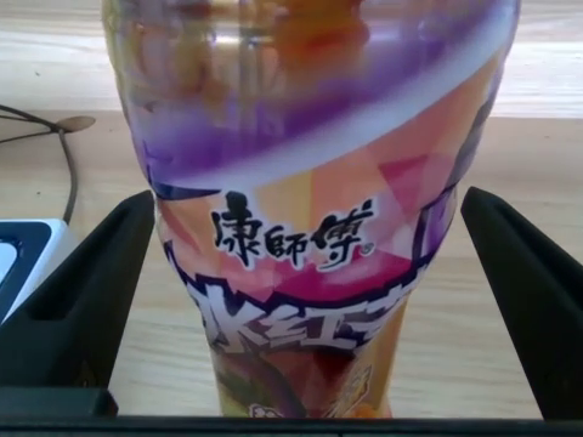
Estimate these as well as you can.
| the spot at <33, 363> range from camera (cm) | 6.5 |
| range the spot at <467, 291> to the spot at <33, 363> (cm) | 22.4 |
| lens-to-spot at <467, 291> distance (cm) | 23.4 |
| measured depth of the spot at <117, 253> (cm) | 9.3 |
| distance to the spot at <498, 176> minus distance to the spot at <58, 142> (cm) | -9.7 |
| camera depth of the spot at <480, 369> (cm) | 19.6 |
